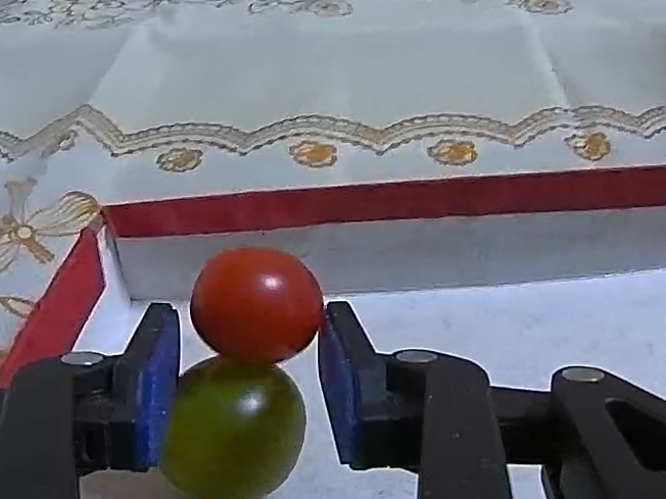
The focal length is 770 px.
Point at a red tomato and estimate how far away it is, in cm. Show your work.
Pixel: (257, 301)
Edge pixels: (250, 362), (263, 247)
Apparent span = √((263 - 250)² + (362 - 247)²) = 116 px
True span ≈ 2.2 cm
Depth = focal length × true span / apparent span = 770 × 2.2 / 116 = 14.6 cm
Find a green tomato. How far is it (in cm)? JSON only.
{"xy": [235, 431], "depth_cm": 13.9}
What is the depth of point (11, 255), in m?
0.250
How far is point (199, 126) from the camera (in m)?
0.324
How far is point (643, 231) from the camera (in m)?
0.202
